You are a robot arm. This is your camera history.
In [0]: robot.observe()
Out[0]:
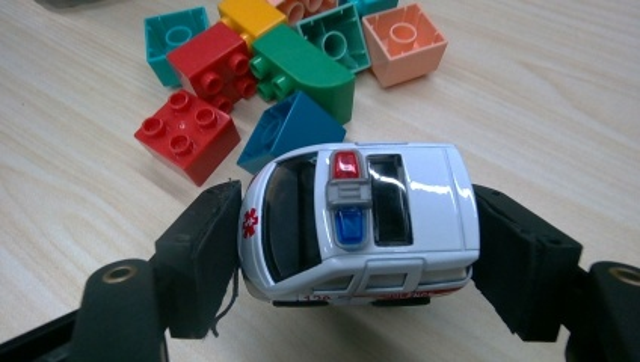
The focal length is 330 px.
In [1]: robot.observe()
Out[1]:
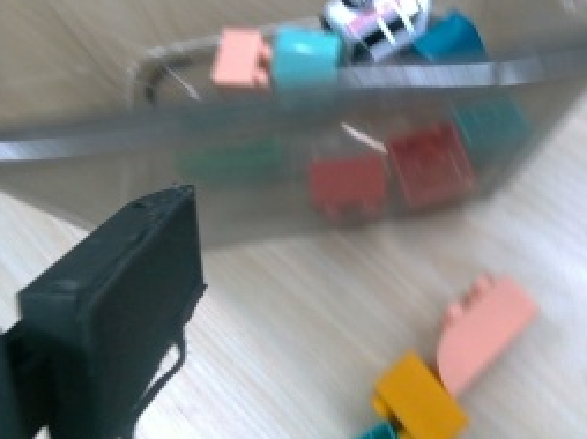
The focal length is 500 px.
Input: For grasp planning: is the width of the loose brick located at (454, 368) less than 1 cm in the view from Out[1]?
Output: no
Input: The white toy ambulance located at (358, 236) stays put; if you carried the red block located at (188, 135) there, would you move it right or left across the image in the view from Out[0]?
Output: right
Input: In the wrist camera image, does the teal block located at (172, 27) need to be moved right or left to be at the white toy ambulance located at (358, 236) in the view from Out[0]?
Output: right
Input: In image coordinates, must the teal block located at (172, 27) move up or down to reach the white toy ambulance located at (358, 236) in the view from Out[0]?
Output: down
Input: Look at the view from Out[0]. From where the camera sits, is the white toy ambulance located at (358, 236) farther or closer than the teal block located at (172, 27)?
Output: closer
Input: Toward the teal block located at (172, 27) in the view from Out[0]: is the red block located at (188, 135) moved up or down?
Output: up
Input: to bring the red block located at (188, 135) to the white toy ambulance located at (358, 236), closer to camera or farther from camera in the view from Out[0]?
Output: closer
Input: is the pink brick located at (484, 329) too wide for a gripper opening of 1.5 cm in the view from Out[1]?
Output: yes
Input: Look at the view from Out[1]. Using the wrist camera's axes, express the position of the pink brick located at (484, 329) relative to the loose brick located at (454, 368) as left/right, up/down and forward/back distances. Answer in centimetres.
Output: right 1.2 cm, then up 1.2 cm, then forward 0.6 cm
